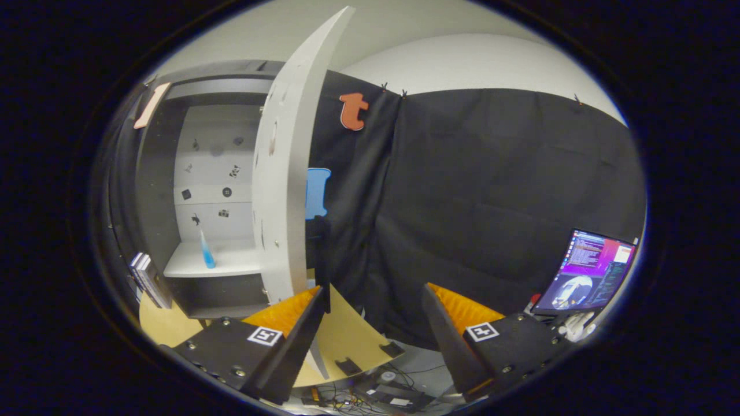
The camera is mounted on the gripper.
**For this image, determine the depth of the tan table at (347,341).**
54.1 cm, roughly.

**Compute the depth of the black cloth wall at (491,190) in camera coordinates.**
It's about 72.9 cm away.

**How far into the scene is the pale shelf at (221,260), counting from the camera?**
Depth: 44.7 cm.

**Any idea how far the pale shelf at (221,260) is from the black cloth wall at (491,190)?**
~109.5 cm

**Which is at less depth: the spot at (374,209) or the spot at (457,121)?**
Closer: the spot at (457,121)

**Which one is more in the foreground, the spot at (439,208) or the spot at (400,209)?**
The spot at (439,208) is nearer.

